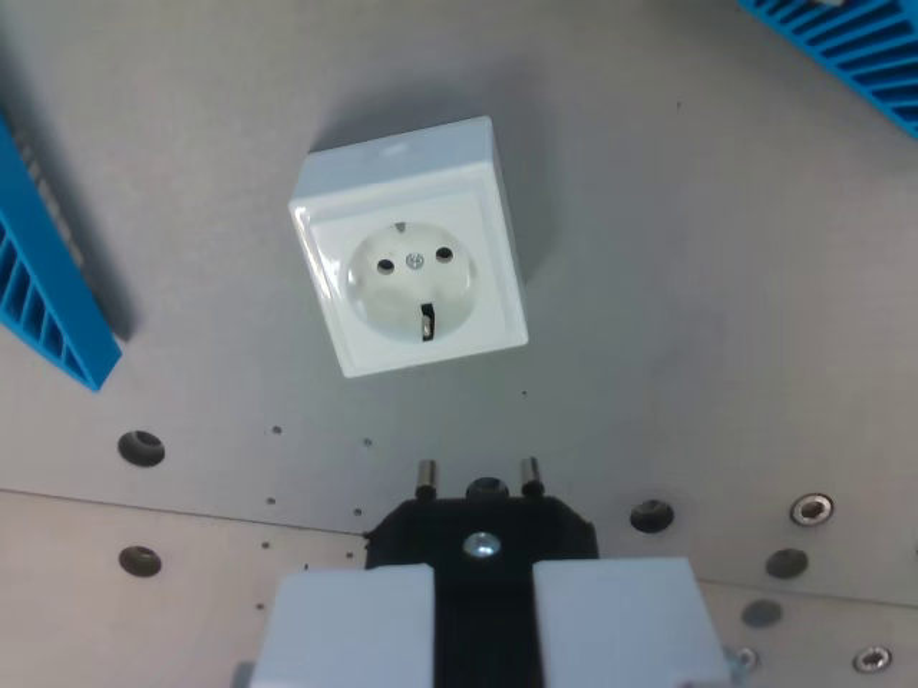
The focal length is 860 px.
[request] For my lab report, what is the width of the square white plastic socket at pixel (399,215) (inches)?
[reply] ~2.4 in
